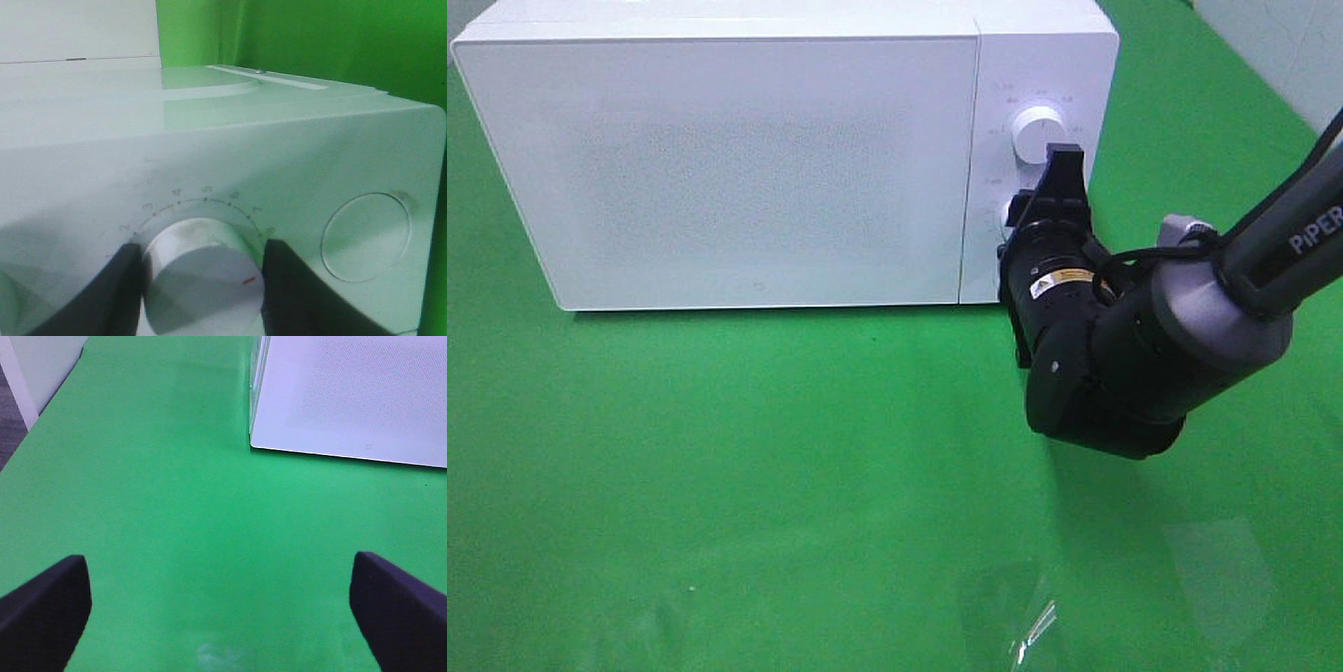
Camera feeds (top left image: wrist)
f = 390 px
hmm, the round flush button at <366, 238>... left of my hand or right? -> right
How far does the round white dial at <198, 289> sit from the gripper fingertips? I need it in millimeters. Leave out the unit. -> 11
